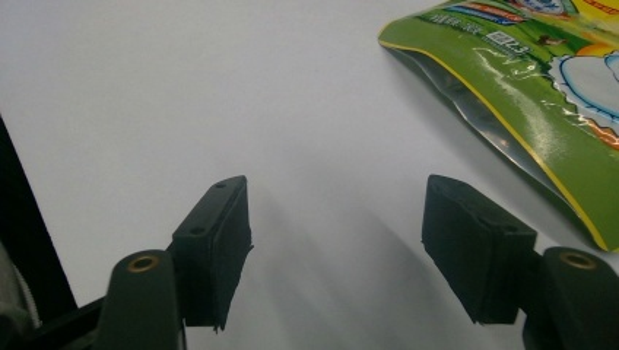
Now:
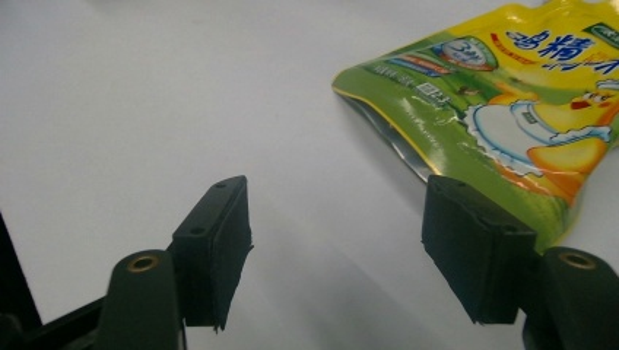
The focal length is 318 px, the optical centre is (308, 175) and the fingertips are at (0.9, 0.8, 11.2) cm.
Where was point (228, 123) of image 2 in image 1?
[260, 79]
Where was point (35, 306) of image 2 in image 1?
[69, 286]
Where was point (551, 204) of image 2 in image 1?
out of view
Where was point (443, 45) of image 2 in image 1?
out of view
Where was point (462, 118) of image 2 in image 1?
[545, 71]
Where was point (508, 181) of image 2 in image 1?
[607, 145]
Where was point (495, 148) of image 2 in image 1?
[590, 105]
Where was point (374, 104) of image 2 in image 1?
[435, 56]
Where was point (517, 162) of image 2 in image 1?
[617, 123]
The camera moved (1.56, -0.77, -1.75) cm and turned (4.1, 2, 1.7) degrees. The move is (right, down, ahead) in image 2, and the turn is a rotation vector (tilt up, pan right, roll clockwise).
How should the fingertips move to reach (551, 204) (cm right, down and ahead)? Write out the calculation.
In image 1: out of view, so can't triangulate
Estimated depth: about 12.2 cm
Right of the camera = (x - centre x) * depth / focal length = (551 - 308) * 12.2 / 318 = 9.3 cm
Down from the camera = (y - centre y) * depth / focal length = (204 - 175) * 12.2 / 318 = 1.1 cm
From the fingertips = (right, down, depth) - fingertips = (9.3, 1.1, 12.2) - (0.9, 0.8, 11.2) = (8.4, 0.3, 1.0) cm
Between the fingers? no
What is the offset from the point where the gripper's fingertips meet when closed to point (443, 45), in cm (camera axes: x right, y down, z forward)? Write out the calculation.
In image 1: out of view, so can't triangulate
Estimated depth: about 19.1 cm
Right of the camera = (x - centre x) * depth / focal length = (443 - 308) * 19.1 / 318 = 8.1 cm
Down from the camera = (y - centre y) * depth / focal length = (45 - 175) * 19.1 / 318 = -7.8 cm
From the fingertips = (right, down, depth) - fingertips = (8.1, -7.8, 19.1) - (0.9, 0.8, 11.2) = (7.2, -8.6, 7.9) cm
Between the fingers? no
